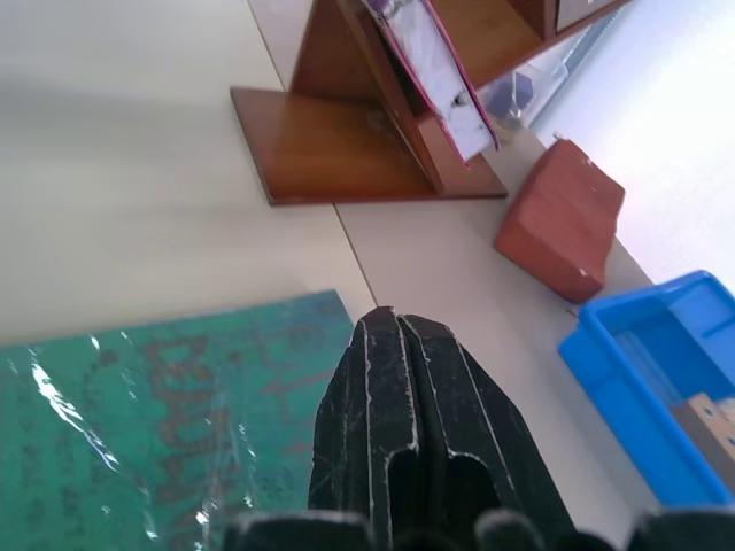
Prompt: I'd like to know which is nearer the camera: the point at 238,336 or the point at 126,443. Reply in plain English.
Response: It's the point at 126,443.

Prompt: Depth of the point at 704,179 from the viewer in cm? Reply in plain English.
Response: About 74.6 cm.

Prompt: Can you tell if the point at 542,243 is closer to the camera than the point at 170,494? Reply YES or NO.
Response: NO

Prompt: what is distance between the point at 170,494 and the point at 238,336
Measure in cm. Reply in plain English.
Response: I get 9.8 cm.

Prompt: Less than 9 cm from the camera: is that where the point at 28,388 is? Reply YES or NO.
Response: NO

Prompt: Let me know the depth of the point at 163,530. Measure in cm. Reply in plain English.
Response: I'd say 21.4 cm.

